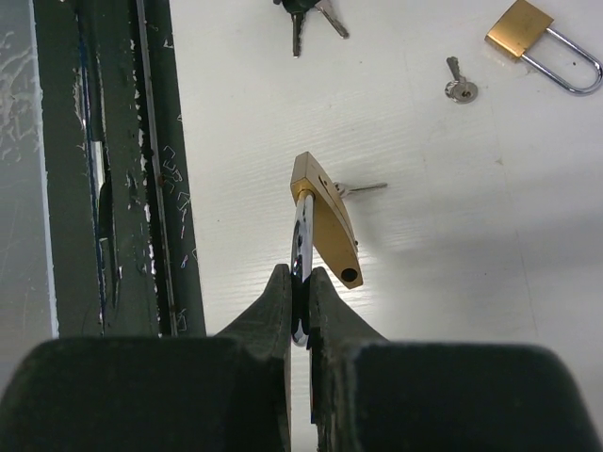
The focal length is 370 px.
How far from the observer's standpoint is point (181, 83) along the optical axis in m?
0.324

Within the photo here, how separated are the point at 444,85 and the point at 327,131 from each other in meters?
0.087

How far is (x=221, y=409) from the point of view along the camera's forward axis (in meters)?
0.031

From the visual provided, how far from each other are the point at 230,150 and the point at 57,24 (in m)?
0.248

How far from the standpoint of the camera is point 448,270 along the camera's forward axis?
24.6 centimetres

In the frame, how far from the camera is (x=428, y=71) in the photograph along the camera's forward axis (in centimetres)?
25.6

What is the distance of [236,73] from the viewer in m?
0.306

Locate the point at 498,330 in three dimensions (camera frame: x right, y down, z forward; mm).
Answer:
(124, 64, 234)

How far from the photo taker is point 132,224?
0.332 metres

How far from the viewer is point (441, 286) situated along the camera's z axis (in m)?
0.246

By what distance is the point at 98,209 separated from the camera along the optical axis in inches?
13.52

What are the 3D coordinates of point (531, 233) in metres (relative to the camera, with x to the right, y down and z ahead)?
(0.143, 0.002, 0.231)

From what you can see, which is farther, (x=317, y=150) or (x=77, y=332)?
(x=77, y=332)

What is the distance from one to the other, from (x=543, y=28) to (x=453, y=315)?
0.188 meters

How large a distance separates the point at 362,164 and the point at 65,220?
11.43 inches

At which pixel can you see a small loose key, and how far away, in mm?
(461, 87), 245 mm

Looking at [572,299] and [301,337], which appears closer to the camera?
[301,337]

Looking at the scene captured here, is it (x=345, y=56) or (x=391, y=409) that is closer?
(x=391, y=409)
